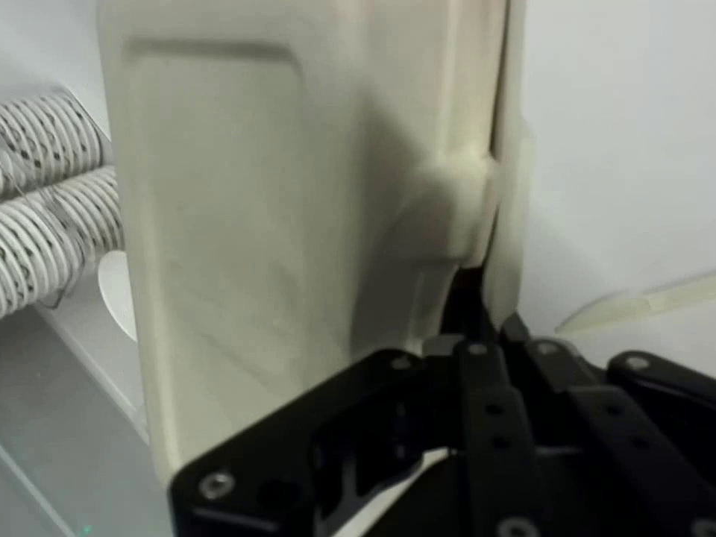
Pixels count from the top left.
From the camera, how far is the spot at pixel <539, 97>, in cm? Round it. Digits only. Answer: 33
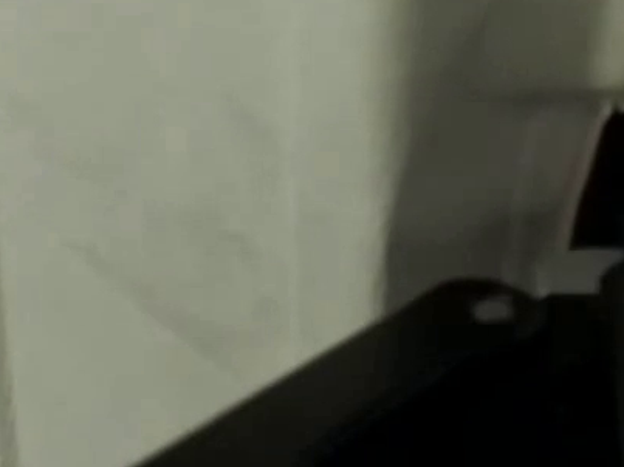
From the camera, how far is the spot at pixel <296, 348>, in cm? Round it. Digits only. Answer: 17
